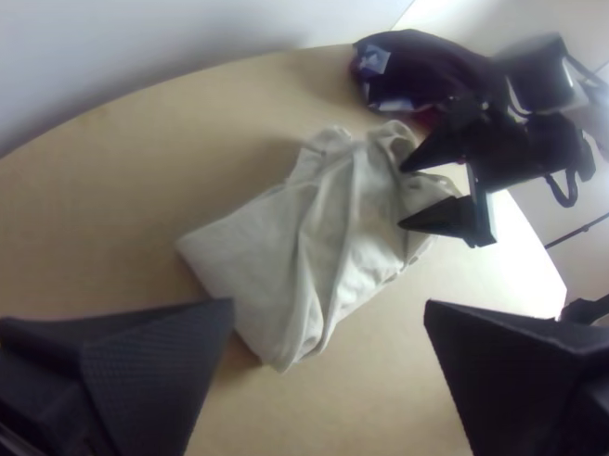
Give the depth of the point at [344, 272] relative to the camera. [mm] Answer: 290 millimetres
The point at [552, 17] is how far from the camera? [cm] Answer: 101.2 centimetres
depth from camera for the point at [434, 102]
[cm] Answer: 46.2 centimetres
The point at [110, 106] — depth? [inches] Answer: 12.5 inches
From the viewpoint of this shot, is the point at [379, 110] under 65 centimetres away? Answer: Yes
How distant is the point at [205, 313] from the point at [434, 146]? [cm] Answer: 31.4 centimetres
